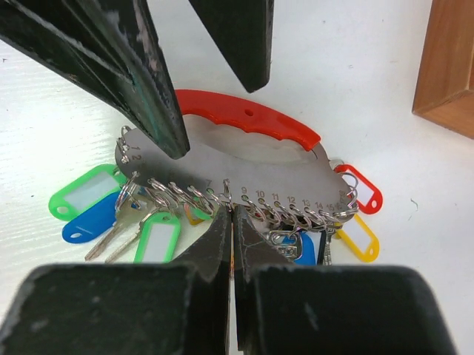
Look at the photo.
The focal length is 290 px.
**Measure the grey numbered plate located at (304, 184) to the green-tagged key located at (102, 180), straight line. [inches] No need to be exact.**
5

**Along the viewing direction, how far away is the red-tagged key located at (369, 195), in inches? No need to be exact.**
9

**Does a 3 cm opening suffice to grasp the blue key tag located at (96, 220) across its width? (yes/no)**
yes

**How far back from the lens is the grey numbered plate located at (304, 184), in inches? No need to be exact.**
7

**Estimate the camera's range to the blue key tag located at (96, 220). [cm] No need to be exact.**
18

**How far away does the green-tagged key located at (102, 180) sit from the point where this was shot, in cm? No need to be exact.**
19

